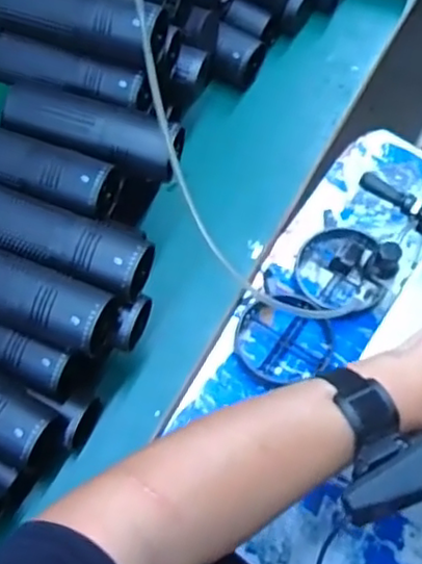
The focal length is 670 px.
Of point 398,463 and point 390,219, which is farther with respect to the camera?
point 390,219

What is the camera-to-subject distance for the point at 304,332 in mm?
701

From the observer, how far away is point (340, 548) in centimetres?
60.3

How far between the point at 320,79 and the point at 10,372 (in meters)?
0.539

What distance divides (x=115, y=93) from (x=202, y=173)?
0.522ft

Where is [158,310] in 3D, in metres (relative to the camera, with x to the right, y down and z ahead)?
(-0.055, 0.030, 0.688)

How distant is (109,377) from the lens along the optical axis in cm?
64.6

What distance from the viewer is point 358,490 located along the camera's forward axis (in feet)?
1.425

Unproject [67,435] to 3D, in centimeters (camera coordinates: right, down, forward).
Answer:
(-12.7, 13.5, 57.4)

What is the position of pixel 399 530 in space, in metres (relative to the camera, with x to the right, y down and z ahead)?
(0.173, 0.228, 0.614)

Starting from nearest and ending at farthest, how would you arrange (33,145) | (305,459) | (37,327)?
1. (305,459)
2. (37,327)
3. (33,145)

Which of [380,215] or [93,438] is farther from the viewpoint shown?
[380,215]

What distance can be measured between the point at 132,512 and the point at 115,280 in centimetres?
21.8

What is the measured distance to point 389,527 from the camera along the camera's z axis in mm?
614

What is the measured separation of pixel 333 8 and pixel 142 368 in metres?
0.554

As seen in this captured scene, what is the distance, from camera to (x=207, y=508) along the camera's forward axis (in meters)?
0.389

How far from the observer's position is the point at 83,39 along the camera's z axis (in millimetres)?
608

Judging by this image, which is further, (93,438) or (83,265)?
(93,438)

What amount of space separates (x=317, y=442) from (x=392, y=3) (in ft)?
2.300

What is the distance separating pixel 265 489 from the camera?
0.417 m

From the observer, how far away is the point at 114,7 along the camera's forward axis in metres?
0.601

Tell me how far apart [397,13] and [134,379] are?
2.008 feet

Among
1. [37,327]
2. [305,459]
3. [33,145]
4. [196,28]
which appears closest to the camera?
[305,459]
